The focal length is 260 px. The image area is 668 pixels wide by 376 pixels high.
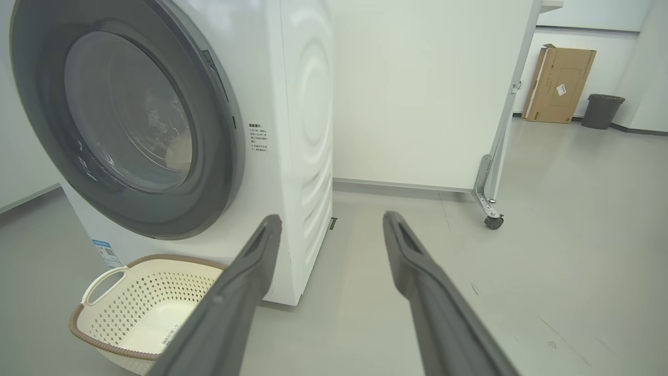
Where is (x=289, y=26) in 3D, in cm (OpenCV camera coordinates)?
(-7.0, -25.2, 40.5)

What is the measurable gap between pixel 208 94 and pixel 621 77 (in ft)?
13.193

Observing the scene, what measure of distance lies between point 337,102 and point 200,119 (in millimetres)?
691

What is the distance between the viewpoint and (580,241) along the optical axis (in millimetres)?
901

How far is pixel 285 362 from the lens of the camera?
534 millimetres

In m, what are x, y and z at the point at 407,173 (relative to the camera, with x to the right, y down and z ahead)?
(0.316, -0.057, 1.114)

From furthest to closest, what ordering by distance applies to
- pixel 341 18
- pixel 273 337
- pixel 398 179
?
pixel 398 179 > pixel 341 18 > pixel 273 337

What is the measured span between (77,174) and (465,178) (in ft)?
4.043

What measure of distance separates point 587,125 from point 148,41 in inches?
148.09

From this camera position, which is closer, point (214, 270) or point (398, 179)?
point (214, 270)

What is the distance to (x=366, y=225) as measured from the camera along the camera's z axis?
977 millimetres

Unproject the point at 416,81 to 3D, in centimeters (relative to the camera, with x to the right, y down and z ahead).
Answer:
(30.2, -38.6, 94.8)

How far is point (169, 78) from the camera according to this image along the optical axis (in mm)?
397

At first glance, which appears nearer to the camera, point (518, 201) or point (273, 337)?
point (273, 337)

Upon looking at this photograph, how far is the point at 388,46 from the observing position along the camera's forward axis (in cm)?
90.9

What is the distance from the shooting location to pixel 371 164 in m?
1.117

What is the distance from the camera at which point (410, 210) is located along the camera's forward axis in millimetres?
1080

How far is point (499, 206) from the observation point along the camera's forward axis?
3.661ft

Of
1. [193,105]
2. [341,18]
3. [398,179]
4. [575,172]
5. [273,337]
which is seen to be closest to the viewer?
[193,105]

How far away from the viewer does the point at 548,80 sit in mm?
2503

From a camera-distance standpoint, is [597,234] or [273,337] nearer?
[273,337]

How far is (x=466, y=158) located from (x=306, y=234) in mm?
769

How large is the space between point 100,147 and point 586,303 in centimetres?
124.4
